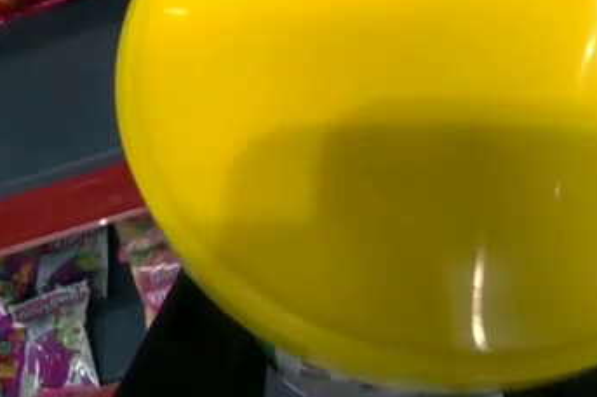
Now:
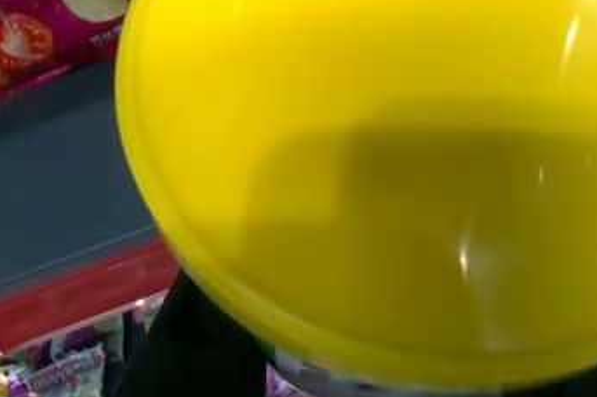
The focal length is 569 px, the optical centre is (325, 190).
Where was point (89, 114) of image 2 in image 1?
[93, 41]
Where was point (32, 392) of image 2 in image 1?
[16, 322]
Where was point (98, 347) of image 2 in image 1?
[83, 282]
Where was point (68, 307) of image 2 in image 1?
[68, 210]
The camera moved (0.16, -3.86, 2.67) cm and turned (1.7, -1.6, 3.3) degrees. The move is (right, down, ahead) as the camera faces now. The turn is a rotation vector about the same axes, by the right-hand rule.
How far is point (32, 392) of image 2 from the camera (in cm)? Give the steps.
In image 1: (16, 322)
Lens distortion: small
Without the rotation = (16, 322) rotated by (-1.7, 1.6, -3.3) degrees = (42, 355)
Shift in y = 355 - 392 = -37 px
Pixels from centre = 355 - 190 = 165 px
Depth = (focal length * move down - pixels from centre * move ahead) / shift = (569 * (-3.86) - 165 * 2.67) / (-37) = (-2196.34 - 440.55) / (-37) = -2636.89 / (-37) = 71.3 cm
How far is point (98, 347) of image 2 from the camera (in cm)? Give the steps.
In image 1: (83, 282)
Lens distortion: small
Without the rotation = (83, 282) rotated by (-1.7, 1.6, -3.3) degrees = (106, 312)
Shift in y = 312 - 347 = -35 px
Pixels from centre = 312 - 190 = 122 px
Depth = (focal length * move down - pixels from centre * move ahead) / shift = (569 * (-3.86) - 122 * 2.67) / (-35) = (-2196.34 - 325.74) / (-35) = -2522.08 / (-35) = 72.1 cm
